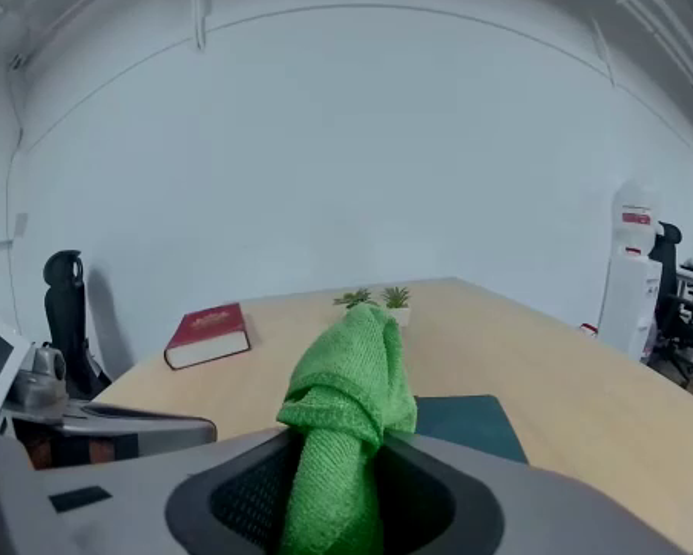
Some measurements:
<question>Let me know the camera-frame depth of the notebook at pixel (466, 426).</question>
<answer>About 18.8 centimetres.</answer>
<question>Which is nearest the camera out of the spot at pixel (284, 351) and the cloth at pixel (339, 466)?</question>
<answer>The cloth at pixel (339, 466).</answer>
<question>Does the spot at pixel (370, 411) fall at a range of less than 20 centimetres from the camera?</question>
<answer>Yes.</answer>
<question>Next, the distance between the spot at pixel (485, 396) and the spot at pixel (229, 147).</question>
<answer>About 118.6 centimetres.</answer>
